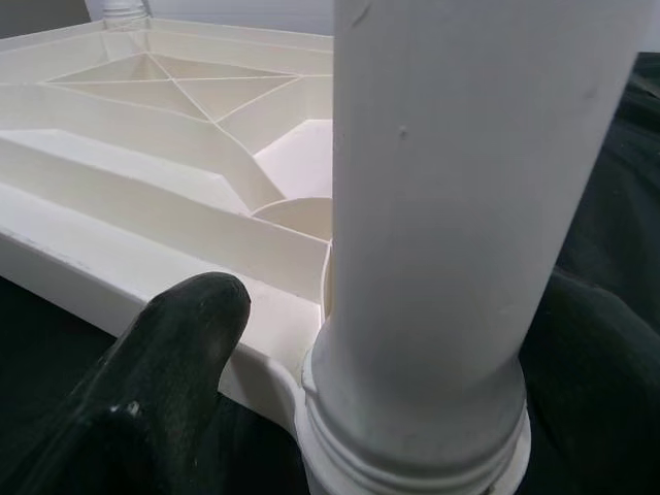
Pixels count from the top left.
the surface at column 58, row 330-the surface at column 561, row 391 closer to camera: surface at column 561, row 391
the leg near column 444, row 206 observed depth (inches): 2.1
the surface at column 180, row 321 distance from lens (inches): 2.7
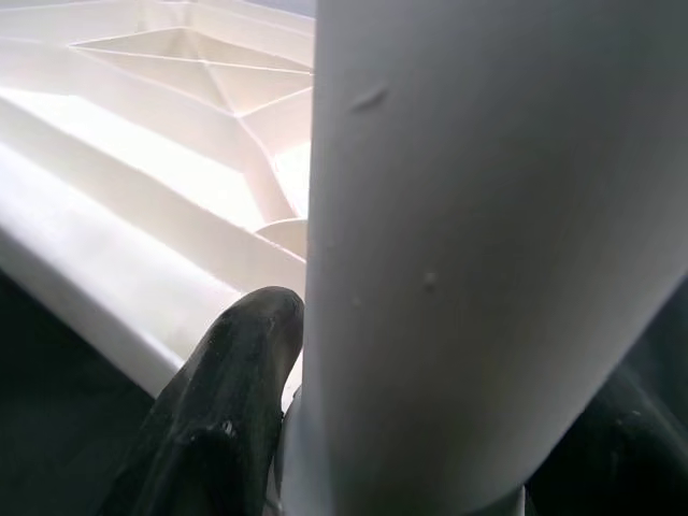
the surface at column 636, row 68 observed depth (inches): 1.7
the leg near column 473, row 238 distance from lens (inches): 2.0
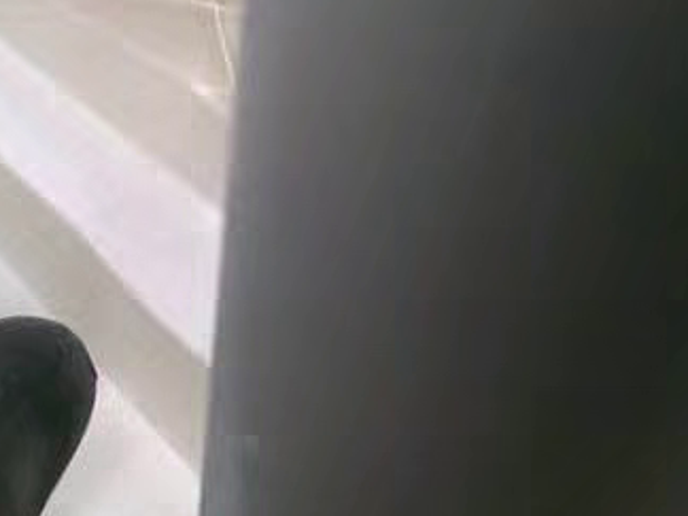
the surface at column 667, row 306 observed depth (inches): 3.0
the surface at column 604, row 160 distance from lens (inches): 2.9
